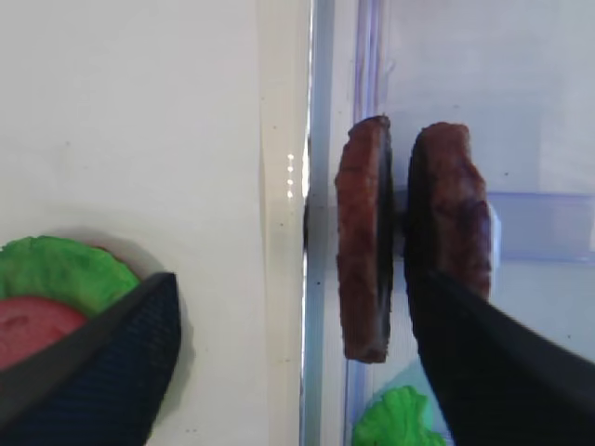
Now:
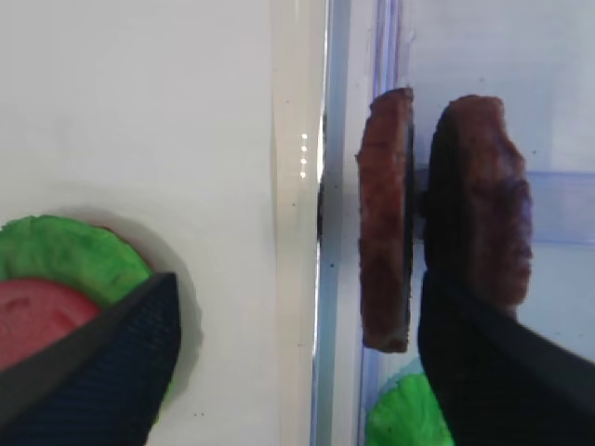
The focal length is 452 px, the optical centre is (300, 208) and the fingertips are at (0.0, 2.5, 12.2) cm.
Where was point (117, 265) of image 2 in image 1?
[113, 283]
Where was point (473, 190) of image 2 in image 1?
[439, 210]
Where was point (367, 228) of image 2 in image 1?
[344, 246]
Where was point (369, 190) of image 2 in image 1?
[345, 211]
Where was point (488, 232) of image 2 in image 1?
[452, 248]
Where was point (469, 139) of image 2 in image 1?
[435, 163]
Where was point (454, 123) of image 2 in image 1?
[424, 148]
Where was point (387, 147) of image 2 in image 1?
[361, 171]
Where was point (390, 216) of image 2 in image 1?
[363, 233]
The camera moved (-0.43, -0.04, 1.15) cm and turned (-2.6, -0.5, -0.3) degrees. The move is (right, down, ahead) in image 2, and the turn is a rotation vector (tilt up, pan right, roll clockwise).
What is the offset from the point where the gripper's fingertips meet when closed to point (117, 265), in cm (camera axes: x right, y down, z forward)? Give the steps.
Same point in image 1: (113, 283)
Lens distortion: small
Corrected for the turn = (113, 283) rotated by (2.6, 0.5, 0.3) degrees = (118, 261)
Shift in y = 261 − 265 = -4 px, too small to triangulate
Depth ≈ 21.2 cm
Right of the camera = (x − centre x) × depth / focal length = (117 − 300) × 21.2 / 452 = -8.6 cm
Down from the camera = (y − centre y) × depth / focal length = (265 − 208) × 21.2 / 452 = 2.7 cm
From the fingertips = (right, down, depth) − fingertips = (-8.6, 2.7, 21.2) − (0.0, 2.5, 12.2) = (-8.6, 0.2, 9.0) cm
Between the fingers? no
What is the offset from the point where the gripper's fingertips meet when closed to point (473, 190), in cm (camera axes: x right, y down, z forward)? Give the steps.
Same point in image 1: (439, 210)
Lens distortion: small
Corrected for the turn = (439, 210) rotated by (2.6, 0.5, 0.3) degrees = (443, 190)
Shift in x = 443 − 473 = -30 px
Pixels from centre = 443 − 300 = 143 px
Depth = (focal length × move right − pixels from centre × move ahead) / shift = (452 × (-0.43) − 143 × 1.15) / (-30) = (-194.36 − 164.45) / (-30) = -358.81 / (-30) = 12.0 cm
Right of the camera = (x − centre x) × depth / focal length = (473 − 300) × 12.0 / 452 = 4.6 cm
Down from the camera = (y − centre y) × depth / focal length = (190 − 208) × 12.0 / 452 = -0.5 cm
From the fingertips = (right, down, depth) − fingertips = (4.6, -0.5, 12.0) − (0.0, 2.5, 12.2) = (4.6, -3.0, -0.2) cm
Between the fingers? no
